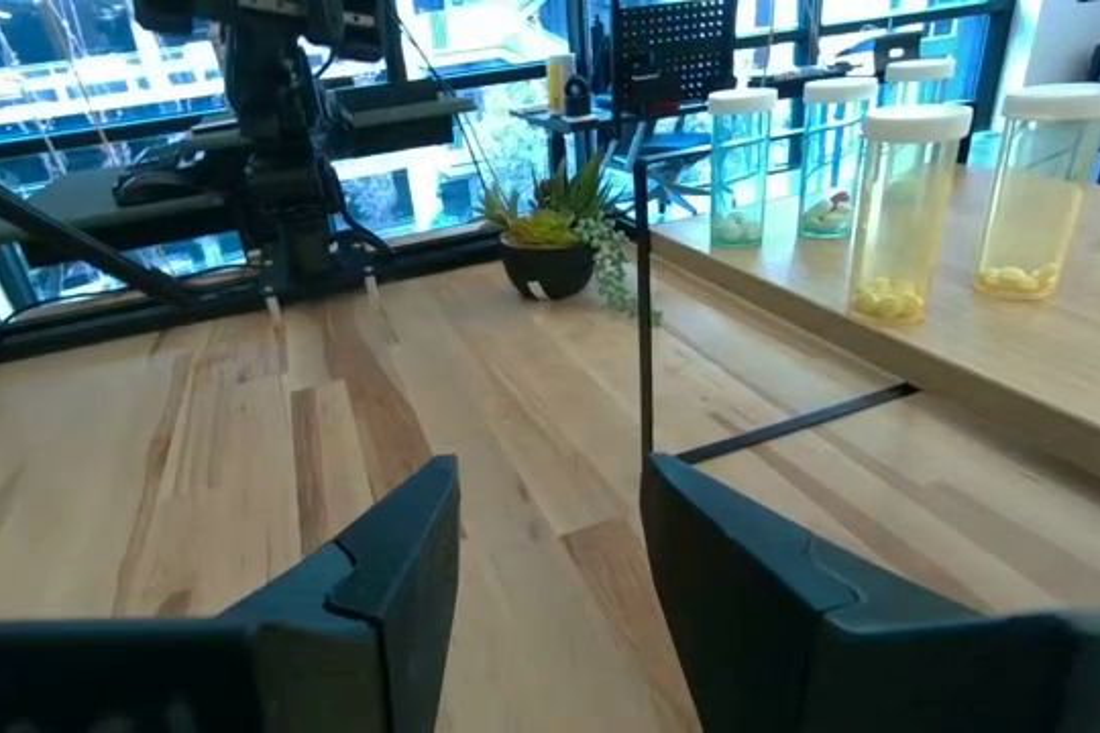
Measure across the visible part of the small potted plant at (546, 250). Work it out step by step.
Actual span ≈ 12.0 cm
Edges: (503, 262), (619, 232)
Span in pixels = √((619 − 503)² + (262 − 232)²) = 120 px
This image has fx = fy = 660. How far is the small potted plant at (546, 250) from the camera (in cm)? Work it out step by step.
Depth = focal length × actual span / span in pixels = 660 × 12.0 / 120 = 66.0 cm
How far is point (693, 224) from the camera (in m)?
0.320
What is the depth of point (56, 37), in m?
2.879
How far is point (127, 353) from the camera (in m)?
0.654
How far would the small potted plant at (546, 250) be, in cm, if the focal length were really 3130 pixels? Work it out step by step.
Depth = focal length × actual span / span in pixels = 3130 × 12.0 / 120 = 313.0 cm
